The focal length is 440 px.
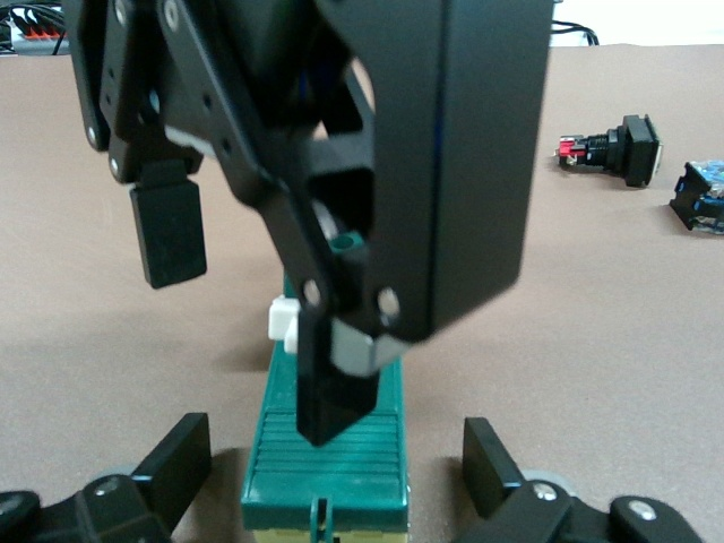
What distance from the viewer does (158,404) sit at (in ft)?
0.554

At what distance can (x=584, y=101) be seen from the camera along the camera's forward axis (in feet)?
1.463

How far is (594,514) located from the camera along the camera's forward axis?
10.3 cm

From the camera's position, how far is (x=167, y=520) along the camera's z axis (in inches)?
4.71

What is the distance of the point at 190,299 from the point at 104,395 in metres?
0.059

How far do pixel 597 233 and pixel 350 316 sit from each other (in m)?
0.219

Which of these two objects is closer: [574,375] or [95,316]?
[574,375]

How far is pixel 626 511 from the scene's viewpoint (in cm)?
9.6

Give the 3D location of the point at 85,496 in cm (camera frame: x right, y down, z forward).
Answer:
(-6.6, 5.2, 10.3)

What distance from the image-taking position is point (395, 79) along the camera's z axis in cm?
7.1

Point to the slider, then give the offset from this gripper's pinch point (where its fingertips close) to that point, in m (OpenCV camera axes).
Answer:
[284, 321], offset (-0.013, -0.049, -0.036)

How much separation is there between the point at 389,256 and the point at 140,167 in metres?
0.103

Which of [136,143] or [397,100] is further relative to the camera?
[136,143]

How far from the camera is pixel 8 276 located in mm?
230

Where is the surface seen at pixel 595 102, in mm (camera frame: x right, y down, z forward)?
(234, -177, 442)

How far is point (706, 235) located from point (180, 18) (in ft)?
0.959

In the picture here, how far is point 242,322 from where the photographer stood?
0.667 feet

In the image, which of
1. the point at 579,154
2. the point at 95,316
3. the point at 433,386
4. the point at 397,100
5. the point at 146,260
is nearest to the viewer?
the point at 397,100
